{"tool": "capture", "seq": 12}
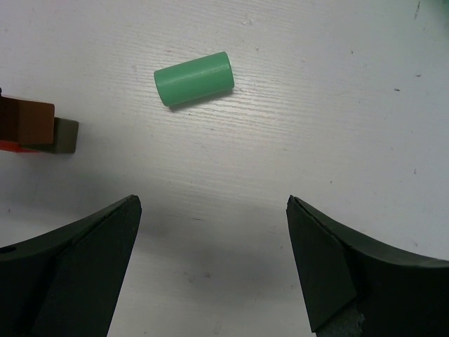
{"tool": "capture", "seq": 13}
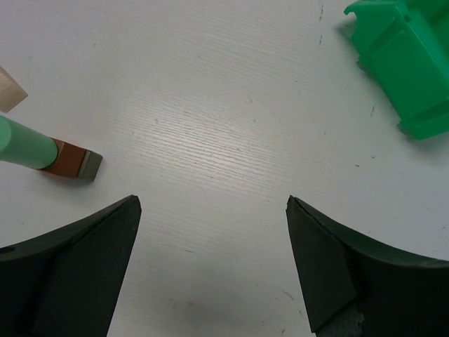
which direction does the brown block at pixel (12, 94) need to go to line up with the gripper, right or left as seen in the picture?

Right

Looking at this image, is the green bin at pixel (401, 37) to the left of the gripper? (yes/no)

No

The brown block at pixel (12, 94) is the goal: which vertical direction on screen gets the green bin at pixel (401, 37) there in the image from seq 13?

Down

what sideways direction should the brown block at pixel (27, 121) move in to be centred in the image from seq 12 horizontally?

Right

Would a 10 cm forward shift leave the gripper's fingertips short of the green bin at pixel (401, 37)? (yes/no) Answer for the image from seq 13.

Yes

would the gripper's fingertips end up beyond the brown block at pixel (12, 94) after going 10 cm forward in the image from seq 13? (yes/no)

No

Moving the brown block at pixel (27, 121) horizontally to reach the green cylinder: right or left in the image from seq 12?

Right

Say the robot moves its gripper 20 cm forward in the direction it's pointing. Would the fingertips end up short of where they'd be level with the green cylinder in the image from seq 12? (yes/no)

No

